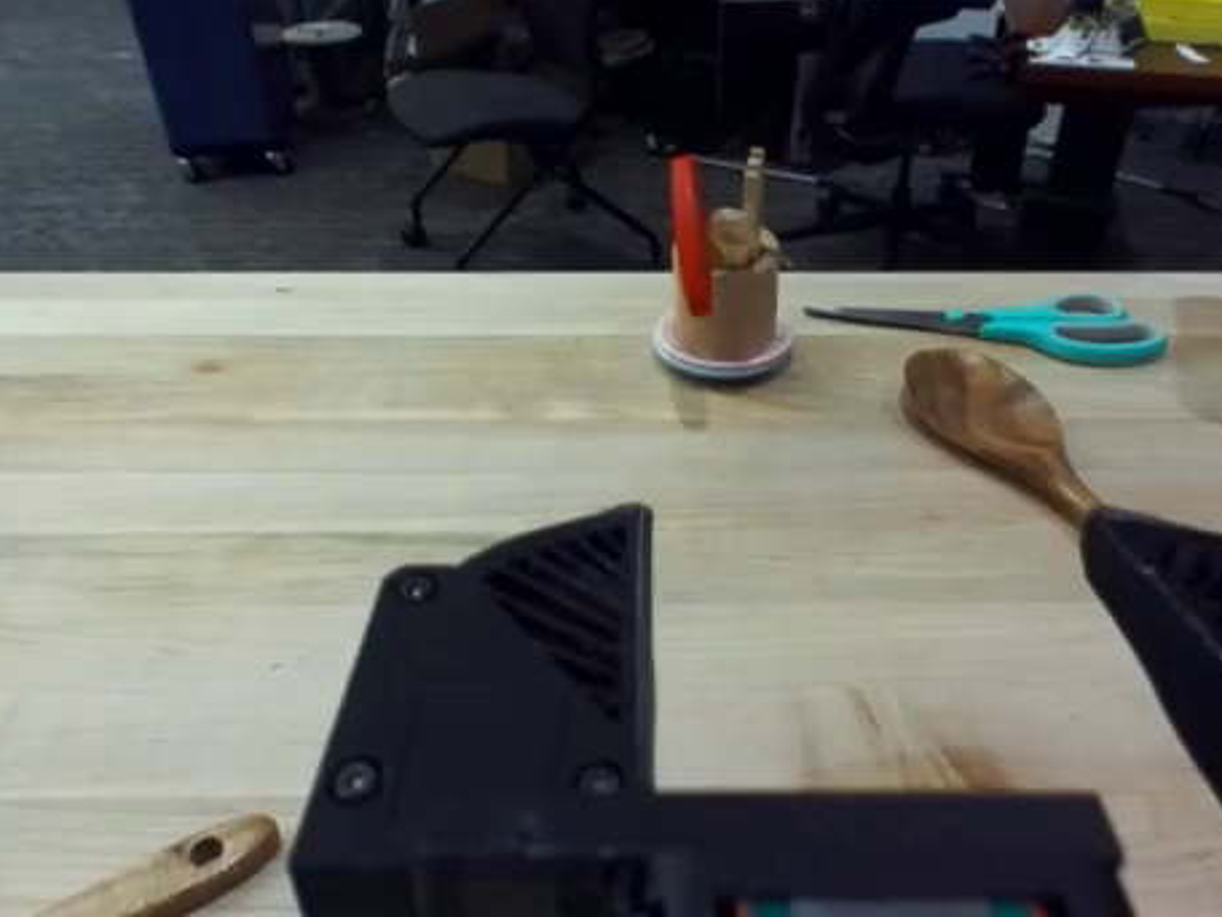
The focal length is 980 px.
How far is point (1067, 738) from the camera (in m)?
0.358
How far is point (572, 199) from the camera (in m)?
3.056
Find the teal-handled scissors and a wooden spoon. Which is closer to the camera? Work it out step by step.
Teal-handled scissors: pixel (1075, 325), depth ≈ 58.5 cm
Wooden spoon: pixel (974, 406), depth ≈ 50.0 cm
Compare the depths: 50.0 < 58.5
Answer: wooden spoon
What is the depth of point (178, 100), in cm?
314.7
